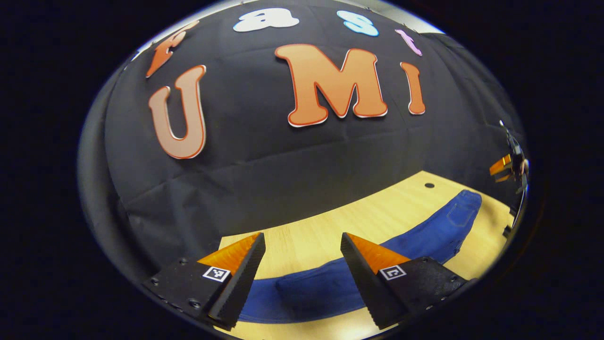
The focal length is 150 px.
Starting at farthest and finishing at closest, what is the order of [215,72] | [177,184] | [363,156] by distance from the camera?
[363,156] > [177,184] > [215,72]

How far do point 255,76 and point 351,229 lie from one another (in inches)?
14.00

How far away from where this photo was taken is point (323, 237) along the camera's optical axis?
0.889ft

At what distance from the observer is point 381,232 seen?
24.0 cm

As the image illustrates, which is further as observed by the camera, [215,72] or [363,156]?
[363,156]

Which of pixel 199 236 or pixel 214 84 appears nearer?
pixel 214 84

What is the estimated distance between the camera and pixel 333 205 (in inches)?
13.18

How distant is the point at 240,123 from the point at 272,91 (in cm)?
7.7

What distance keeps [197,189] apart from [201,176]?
0.119 ft

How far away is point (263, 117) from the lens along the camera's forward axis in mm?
218

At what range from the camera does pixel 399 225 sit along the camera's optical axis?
0.783 feet

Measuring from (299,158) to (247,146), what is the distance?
0.09m

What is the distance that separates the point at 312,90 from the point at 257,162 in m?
0.17

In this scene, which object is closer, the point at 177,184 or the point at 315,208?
the point at 177,184

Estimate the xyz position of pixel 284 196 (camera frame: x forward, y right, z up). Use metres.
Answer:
(0.286, -0.033, -0.050)

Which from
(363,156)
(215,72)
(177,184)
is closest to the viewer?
(215,72)

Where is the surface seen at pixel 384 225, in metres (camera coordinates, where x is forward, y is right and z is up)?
(0.253, 0.167, -0.120)

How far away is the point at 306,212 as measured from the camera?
320 millimetres

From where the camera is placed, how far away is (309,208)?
1.040 ft

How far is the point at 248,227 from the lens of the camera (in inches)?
12.01

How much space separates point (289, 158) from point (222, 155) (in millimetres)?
118

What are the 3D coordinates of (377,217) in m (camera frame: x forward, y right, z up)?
(0.283, 0.165, -0.108)

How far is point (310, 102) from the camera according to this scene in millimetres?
229
